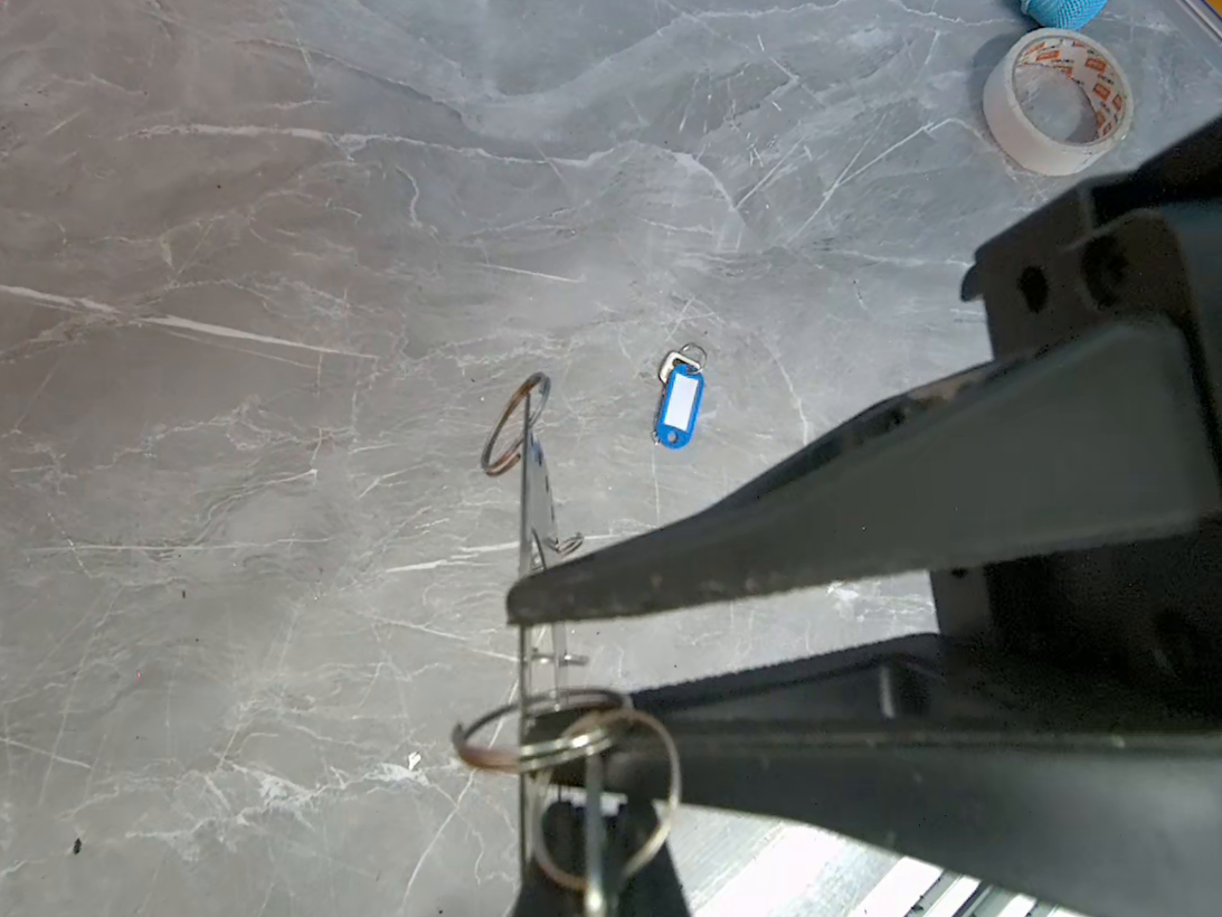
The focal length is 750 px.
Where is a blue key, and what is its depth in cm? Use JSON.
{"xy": [679, 405], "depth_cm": 44.3}
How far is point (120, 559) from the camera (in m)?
0.397
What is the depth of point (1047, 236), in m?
0.109
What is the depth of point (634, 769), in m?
0.089
